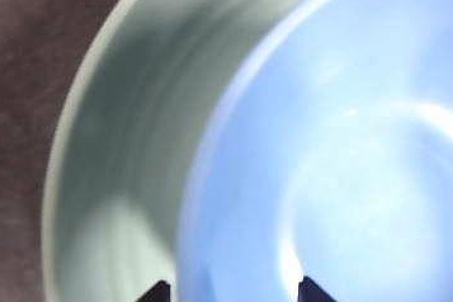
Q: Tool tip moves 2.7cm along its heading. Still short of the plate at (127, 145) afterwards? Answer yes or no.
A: Yes.
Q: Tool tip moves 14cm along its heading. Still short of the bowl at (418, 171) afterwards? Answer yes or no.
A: No.
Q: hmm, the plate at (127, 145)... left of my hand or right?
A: left
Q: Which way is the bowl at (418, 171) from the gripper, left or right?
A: right
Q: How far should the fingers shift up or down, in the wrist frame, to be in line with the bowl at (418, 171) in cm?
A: up: 0.7
